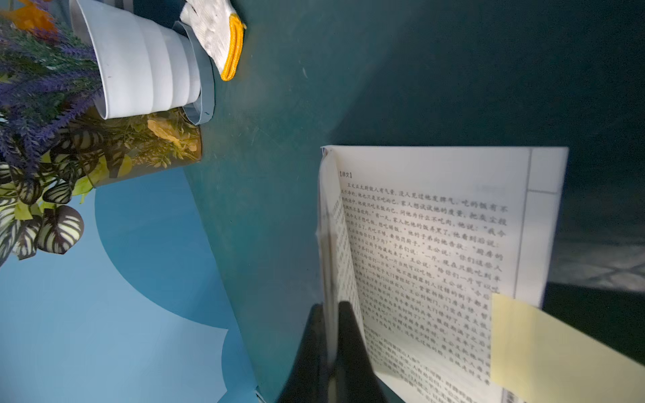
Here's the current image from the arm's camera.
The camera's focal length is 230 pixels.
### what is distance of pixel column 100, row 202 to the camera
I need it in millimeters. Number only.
543

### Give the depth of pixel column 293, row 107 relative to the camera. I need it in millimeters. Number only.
205

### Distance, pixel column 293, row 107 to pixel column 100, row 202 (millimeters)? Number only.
615

